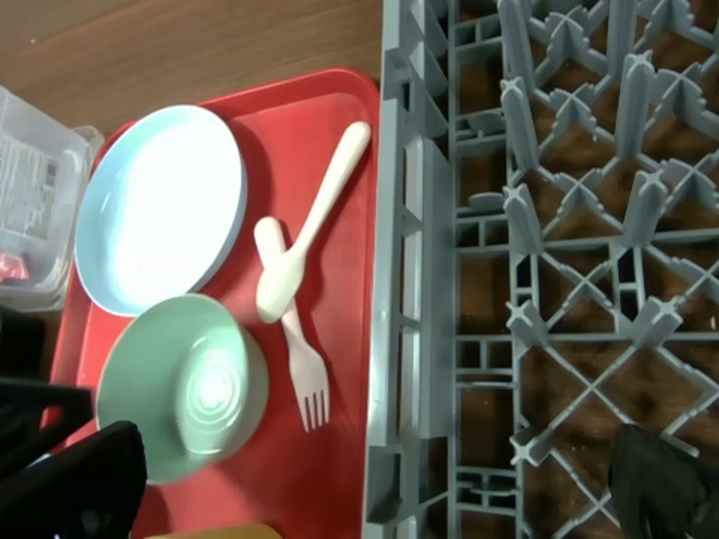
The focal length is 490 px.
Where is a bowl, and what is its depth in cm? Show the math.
Position in the image: (165, 195)
Opposite edges: (112, 311), (211, 113)
Apparent size = sqrt((211 - 112)^2 + (311 - 113)^2) = 221 px
Physical size ≈ 18.3 cm
Depth = focal length * physical size / apparent size = 490 * 18.3 / 221 = 40.6 cm
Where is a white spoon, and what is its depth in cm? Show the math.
Position in the image: (282, 276)
Opposite edges: (260, 320), (355, 123)
Apparent size = sqrt((355 - 260)^2 + (320 - 123)^2) = 219 px
Physical size ≈ 15.5 cm
Depth = focal length * physical size / apparent size = 490 * 15.5 / 219 = 34.7 cm
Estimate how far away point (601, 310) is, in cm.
25.6
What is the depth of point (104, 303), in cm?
39.8
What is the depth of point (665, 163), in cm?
24.5
